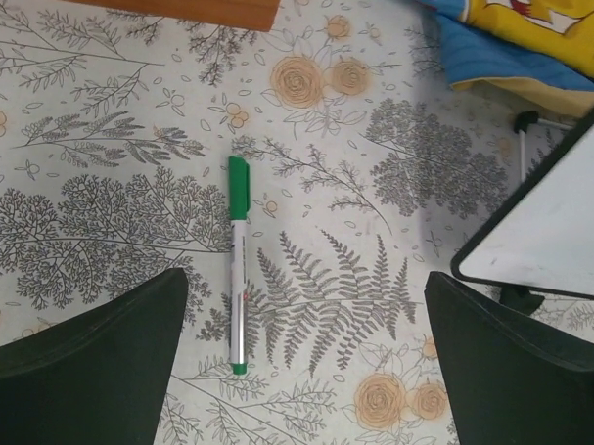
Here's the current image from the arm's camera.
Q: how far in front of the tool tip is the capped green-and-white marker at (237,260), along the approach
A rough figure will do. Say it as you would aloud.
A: Eight centimetres
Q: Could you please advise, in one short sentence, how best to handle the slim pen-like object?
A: Grip it gently around the middle of its barrel, with the jaws closing across its width.
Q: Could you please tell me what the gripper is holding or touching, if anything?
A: Nothing; the gripper is open
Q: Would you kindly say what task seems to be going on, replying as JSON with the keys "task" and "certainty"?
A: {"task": "possibly picking up the marker from the patterned surface", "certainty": "low"}
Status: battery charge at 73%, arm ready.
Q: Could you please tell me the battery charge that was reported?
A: 73%
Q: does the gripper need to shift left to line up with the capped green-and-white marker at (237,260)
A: Yes
